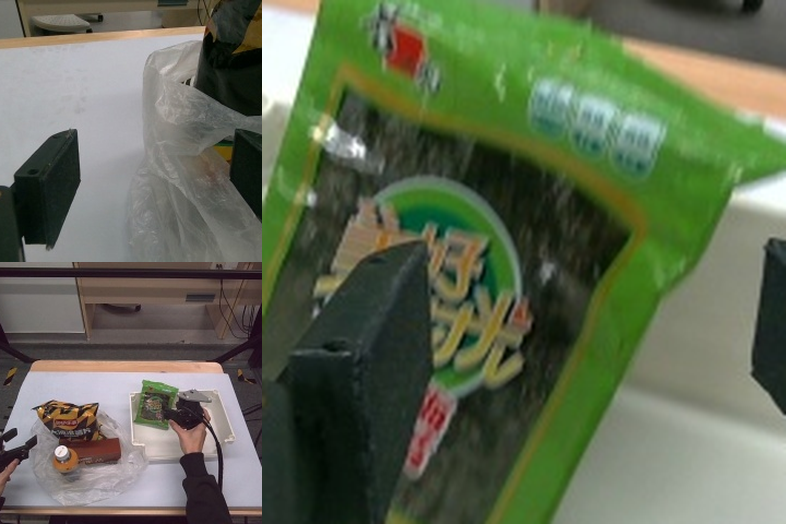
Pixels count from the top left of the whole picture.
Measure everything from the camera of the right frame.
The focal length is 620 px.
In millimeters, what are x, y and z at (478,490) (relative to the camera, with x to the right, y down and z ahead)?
(-10, 51, 139)

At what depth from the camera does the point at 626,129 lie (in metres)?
0.123

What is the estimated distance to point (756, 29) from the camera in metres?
1.588

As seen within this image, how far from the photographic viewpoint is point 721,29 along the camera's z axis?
158.9cm

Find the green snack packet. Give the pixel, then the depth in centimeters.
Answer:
(466, 259), 14.2 centimeters

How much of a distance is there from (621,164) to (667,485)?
10.6cm

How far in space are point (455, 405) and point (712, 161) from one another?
78mm

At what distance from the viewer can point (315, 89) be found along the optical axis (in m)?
0.156

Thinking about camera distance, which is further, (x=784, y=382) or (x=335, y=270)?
(x=335, y=270)

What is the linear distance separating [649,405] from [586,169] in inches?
4.00

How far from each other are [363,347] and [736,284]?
0.123 metres

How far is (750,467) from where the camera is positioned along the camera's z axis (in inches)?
7.33

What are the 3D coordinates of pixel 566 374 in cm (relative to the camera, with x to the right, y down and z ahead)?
(0.9, 2.4, 13.4)

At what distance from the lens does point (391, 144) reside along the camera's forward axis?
0.147m

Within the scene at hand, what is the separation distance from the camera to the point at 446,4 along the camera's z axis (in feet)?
0.487

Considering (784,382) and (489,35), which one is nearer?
(784,382)

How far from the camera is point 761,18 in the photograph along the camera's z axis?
5.334ft

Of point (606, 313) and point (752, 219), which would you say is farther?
point (752, 219)
